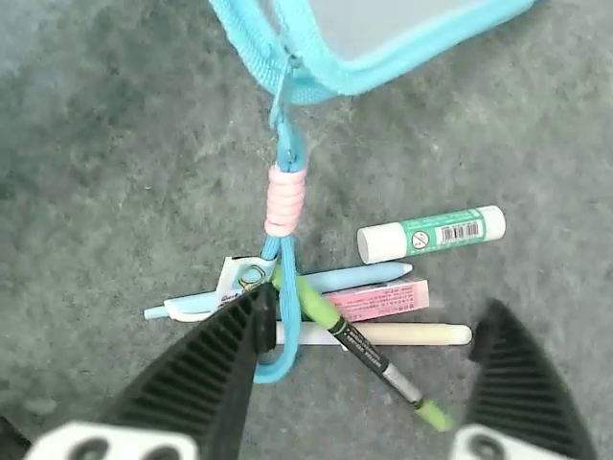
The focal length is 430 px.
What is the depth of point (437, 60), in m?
0.245
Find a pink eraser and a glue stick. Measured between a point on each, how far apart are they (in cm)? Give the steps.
Pink eraser: at (378, 300), depth ≈ 23.4 cm
Glue stick: at (431, 233), depth ≈ 23.6 cm
Offset in the image plane ≈ 4.7 cm
Depth offset = 23.6 − 23.4 = 0.2 cm
Distance = √(offset in the image plane² + depth offset²) = √(4.7² + 0.2²) = 4.7 cm
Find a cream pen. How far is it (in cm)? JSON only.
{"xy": [402, 333], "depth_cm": 24.1}
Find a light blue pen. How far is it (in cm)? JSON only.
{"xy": [316, 282], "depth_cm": 23.3}
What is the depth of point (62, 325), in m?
0.221
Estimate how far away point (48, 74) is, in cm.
21.3
